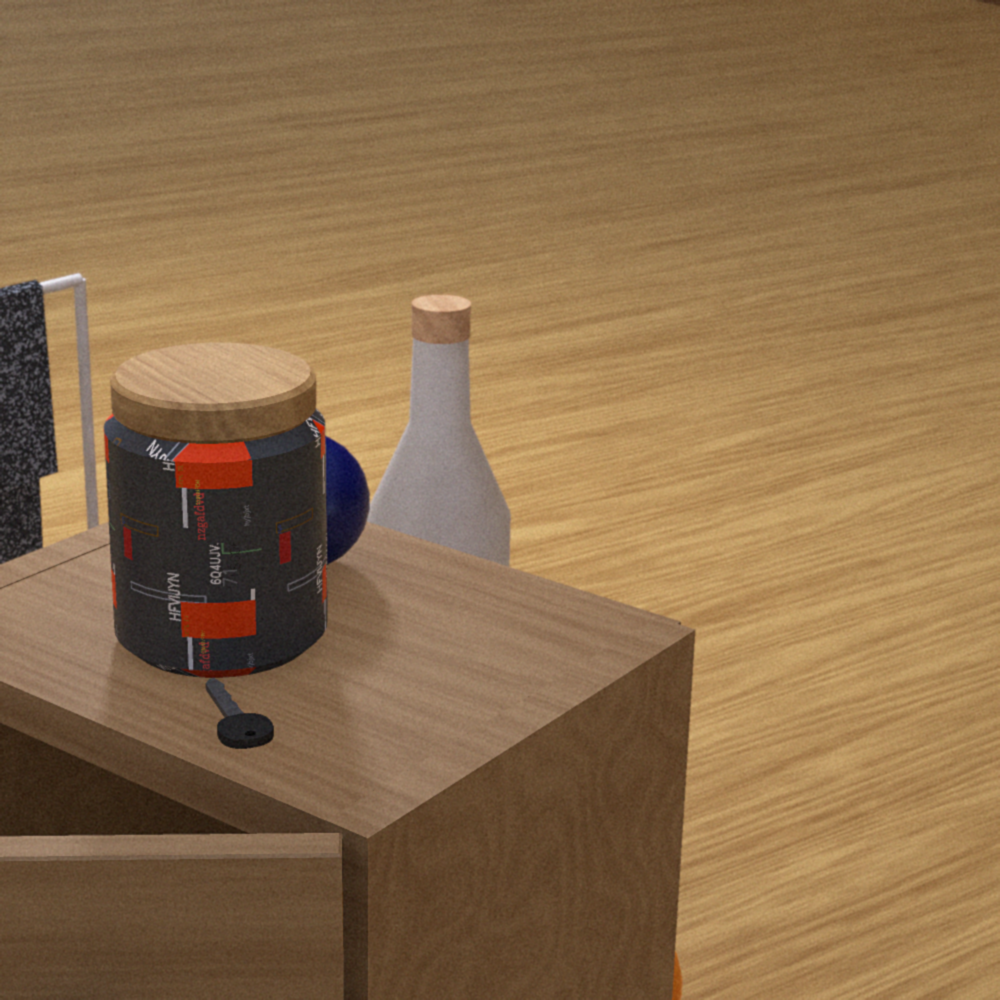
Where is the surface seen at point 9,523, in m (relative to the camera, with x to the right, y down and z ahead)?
(-0.282, 0.014, 1.178)

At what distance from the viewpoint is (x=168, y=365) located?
0.747 metres

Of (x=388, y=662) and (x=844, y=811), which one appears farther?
(x=844, y=811)

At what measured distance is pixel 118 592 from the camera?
0.752 m

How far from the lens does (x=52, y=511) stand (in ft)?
5.106

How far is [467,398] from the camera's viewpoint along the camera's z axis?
1.049 metres

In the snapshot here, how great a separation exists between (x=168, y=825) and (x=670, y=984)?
9.58 inches

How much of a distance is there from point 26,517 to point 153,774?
0.512 m

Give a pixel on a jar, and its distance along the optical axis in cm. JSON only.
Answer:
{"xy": [216, 508], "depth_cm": 71.8}

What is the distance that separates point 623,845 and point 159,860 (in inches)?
8.60

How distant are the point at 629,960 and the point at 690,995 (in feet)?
0.643

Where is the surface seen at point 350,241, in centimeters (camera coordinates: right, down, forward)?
(-16.9, -29.2, 231.7)

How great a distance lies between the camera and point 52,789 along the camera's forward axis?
869 mm

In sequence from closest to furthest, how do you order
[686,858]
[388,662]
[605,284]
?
[388,662] < [686,858] < [605,284]

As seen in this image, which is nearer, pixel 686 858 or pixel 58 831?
pixel 58 831

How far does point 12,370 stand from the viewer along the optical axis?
1.130 m

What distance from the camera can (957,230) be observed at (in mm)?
2425

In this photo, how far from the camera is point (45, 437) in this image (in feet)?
3.802
